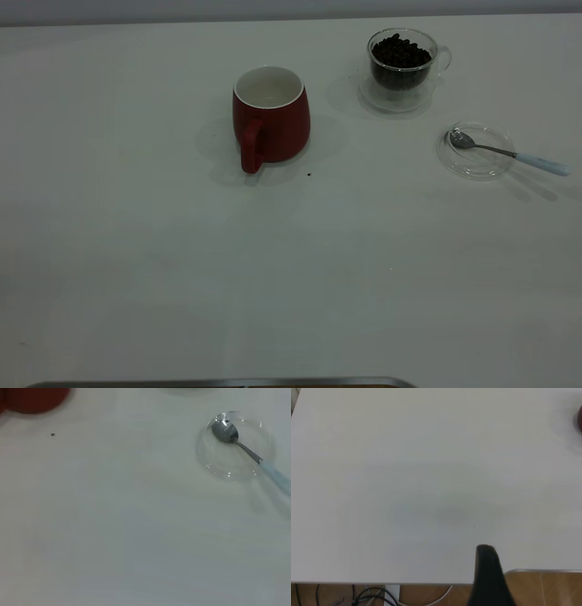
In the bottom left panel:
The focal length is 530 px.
Find the depth of the spoon at (255,457). Use cm. Tell me briefly.
Roughly 56.7 centimeters.
Which is closer to where the photo was taken from, point (133,428) or point (150,549)? Tell me briefly.
Point (150,549) is nearer.
How far is the spoon at (255,457) located from point (266,582), in cm? Tell me briefly.
Roughly 14.5 centimeters.
Say the depth of point (266,582). Use cm. Tell me briefly.
49.0 centimeters, roughly.
Estimate the distance between the camera and point (3,501). Use cm. Tell me briefly.
That's 55.6 centimeters.
